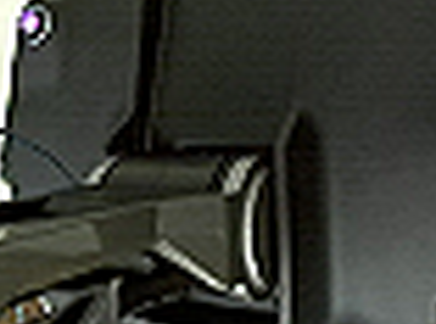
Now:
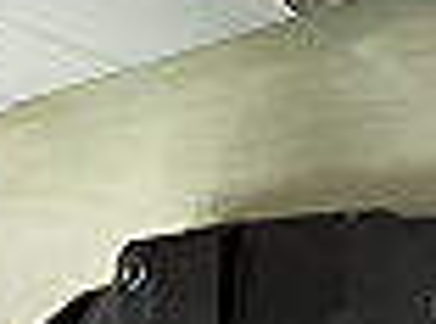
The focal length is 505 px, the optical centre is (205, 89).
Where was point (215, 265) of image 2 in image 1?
[135, 5]
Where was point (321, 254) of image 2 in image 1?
out of view
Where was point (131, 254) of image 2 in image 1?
[36, 4]
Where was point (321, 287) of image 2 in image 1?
[263, 20]
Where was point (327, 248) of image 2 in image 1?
out of view
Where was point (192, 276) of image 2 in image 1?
[108, 21]
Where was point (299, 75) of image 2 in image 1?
out of view
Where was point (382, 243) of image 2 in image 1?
out of view
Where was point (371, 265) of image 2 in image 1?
out of view
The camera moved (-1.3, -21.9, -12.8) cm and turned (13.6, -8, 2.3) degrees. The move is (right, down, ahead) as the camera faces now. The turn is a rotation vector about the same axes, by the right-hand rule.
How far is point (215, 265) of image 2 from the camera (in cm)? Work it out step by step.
In image 1: (135, 5)
Lens distortion: small
With the camera's turn undone = (135, 5) rotated by (-13.6, 8, -2.3) degrees = (206, 127)
Disparity in y = 127 - 265 = -138 px
Pixels from centre = 127 - 89 = 38 px
Depth = (focal length * move down - pixels from centre * move ahead) / disparity = (505 * (-21.9) - 38 * (-12.8)) / (-138) = (-11059.5 - (-486.4)) / (-138) = -10573.1 / (-138) = 76.6 cm
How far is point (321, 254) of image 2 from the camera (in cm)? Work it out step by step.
In image 1: out of view, so can't triangulate
Estimated depth ≈ 71.1 cm
